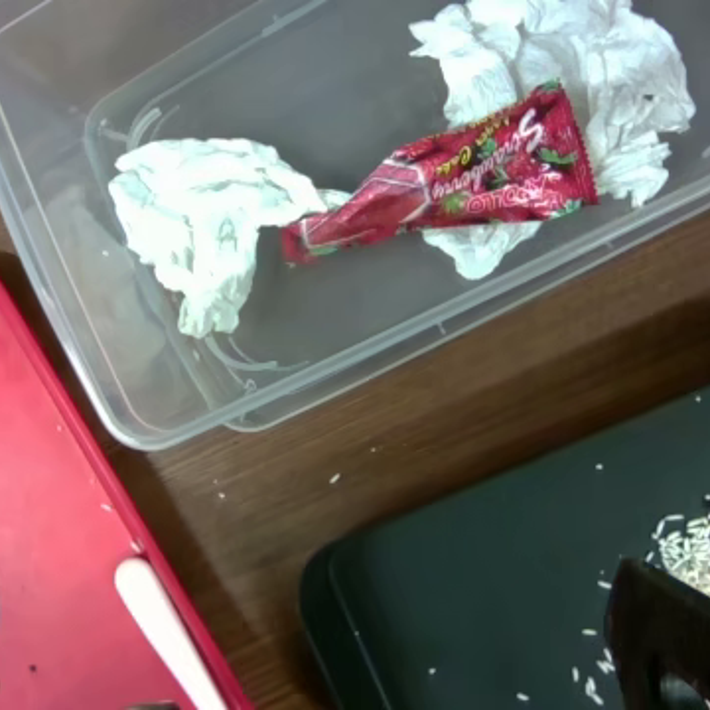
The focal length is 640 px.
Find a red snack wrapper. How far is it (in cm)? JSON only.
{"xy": [496, 170], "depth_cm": 27.1}
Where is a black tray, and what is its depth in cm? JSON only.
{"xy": [452, 598], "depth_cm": 29.9}
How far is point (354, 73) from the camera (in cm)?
31.4
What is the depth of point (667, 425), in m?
0.287
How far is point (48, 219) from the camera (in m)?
0.240
